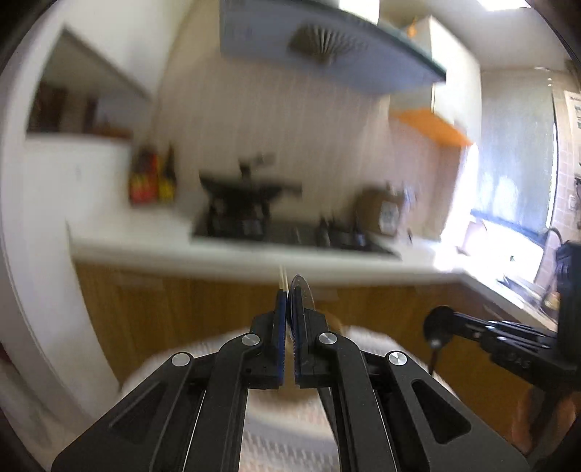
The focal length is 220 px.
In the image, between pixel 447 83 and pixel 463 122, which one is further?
pixel 463 122

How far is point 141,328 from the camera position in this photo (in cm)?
51.0

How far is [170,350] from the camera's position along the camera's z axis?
560 mm

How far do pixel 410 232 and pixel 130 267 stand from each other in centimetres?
146.7

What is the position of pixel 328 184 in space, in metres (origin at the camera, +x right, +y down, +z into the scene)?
(0.200, -0.293, 1.139)

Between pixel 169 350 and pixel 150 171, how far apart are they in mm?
665

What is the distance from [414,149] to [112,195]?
5.345ft

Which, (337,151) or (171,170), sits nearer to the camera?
(171,170)

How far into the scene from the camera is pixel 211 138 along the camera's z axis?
0.913 meters

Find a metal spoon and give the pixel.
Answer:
(303,294)

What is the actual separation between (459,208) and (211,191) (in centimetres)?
153.2

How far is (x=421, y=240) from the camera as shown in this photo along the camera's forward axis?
1206 mm

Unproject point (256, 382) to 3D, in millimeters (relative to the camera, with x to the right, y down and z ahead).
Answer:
(-12, 51, 68)

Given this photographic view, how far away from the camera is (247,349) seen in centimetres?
7.4

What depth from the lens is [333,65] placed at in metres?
0.819

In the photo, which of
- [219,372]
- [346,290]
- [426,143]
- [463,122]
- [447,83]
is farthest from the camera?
[426,143]

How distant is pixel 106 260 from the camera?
41.5 centimetres

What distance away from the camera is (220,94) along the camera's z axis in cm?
84.7
